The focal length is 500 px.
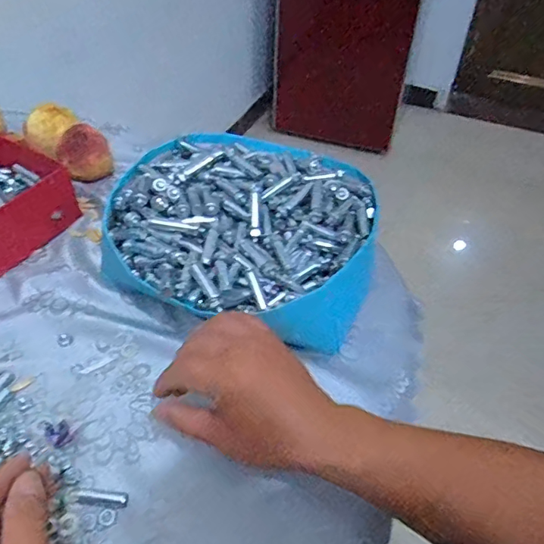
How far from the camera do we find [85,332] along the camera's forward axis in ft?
1.68

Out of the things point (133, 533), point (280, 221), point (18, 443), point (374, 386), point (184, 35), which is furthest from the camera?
point (184, 35)

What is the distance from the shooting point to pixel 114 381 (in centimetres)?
47.7

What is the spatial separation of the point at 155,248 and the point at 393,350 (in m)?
0.27

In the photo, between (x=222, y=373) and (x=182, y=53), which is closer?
(x=222, y=373)

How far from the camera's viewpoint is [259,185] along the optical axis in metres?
0.54

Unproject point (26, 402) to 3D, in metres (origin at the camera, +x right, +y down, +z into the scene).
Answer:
(-0.225, 0.120, 0.454)

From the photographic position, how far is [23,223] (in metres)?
0.58

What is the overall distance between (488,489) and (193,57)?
2068 mm

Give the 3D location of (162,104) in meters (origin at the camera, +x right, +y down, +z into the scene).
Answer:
(-0.473, -0.722, 2.140)

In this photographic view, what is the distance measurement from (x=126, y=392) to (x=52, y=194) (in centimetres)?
27.1

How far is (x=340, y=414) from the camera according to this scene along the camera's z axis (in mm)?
352

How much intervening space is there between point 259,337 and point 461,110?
7.009ft

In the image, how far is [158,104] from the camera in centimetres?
214.4

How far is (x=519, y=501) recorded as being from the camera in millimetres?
333

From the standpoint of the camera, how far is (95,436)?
43.5 cm

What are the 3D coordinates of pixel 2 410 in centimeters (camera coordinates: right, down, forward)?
(-24.3, 12.5, 44.6)

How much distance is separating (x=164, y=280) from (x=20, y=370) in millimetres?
163

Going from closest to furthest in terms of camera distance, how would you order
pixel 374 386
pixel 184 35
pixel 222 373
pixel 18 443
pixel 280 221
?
pixel 222 373 → pixel 18 443 → pixel 374 386 → pixel 280 221 → pixel 184 35

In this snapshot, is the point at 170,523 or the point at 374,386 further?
the point at 374,386

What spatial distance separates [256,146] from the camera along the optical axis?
2.016 ft

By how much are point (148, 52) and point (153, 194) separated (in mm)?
1804

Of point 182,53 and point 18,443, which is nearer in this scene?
point 18,443
